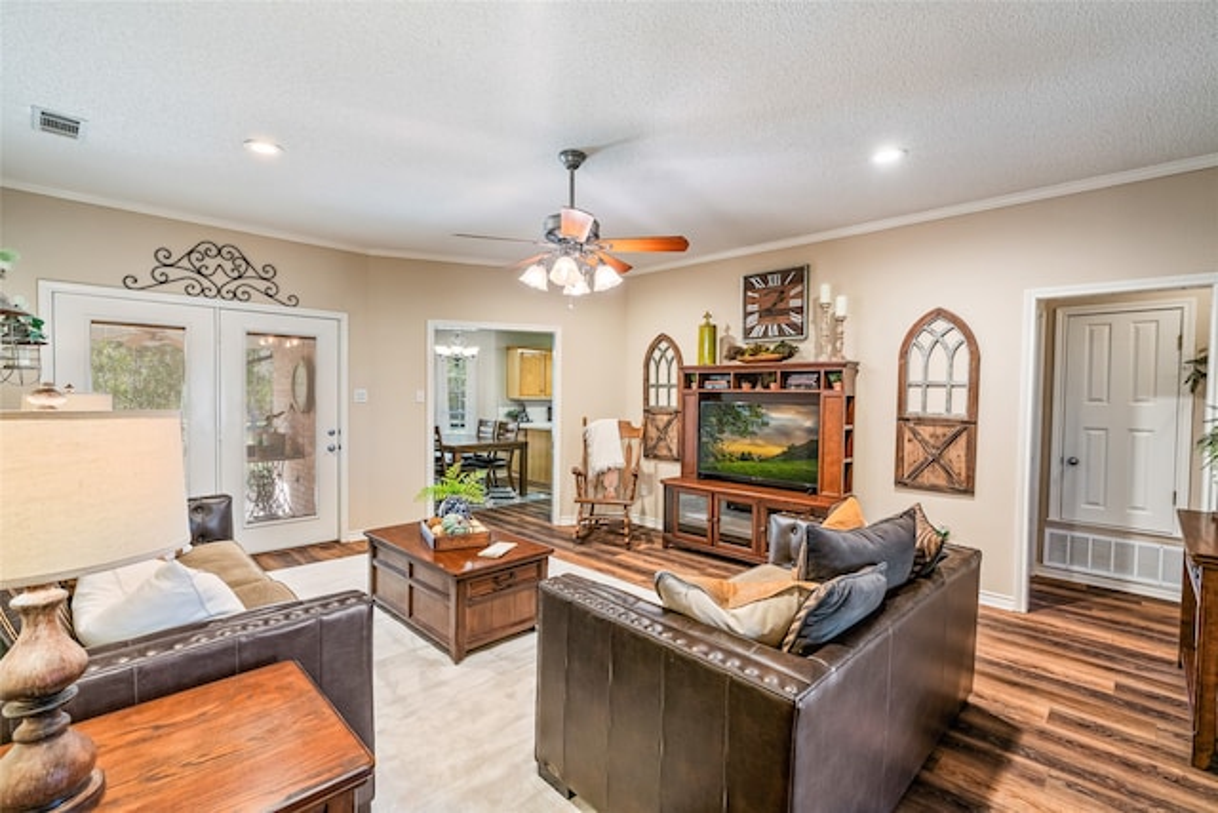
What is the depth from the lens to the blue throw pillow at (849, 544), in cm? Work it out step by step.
Edges: (796, 564), (915, 547)
Real size across the line of sight ≈ 39.1 cm
Apparent size = sqrt((915 - 796)^2 + (564 - 547)^2) = 120 px
Focal length ≈ 550 px
Distance from the camera = focal length * real size / apparent size = 550 * 39.1 / 120 = 179.2 cm
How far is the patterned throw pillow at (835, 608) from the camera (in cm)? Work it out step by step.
Edges: (781, 644), (887, 580)
Real size across the line of sight ≈ 34.0 cm
Apparent size = sqrt((887 - 781)^2 + (644 - 580)^2) = 124 px
Distance from the camera = focal length * real size / apparent size = 550 * 34.0 / 124 = 150.8 cm
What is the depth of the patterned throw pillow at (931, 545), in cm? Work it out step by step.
Edges: (919, 503), (919, 577)
Real size across the line of sight ≈ 28.5 cm
Apparent size = 577 - 503 = 74 px
Distance from the camera = focal length * real size / apparent size = 550 * 28.5 / 74 = 211.8 cm
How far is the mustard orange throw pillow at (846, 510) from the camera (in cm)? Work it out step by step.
Edges: (821, 522), (866, 522)
Real size across the line of sight ≈ 19.6 cm
Apparent size = 866 - 821 = 45 px
Distance from the camera = focal length * real size / apparent size = 550 * 19.6 / 45 = 239.6 cm
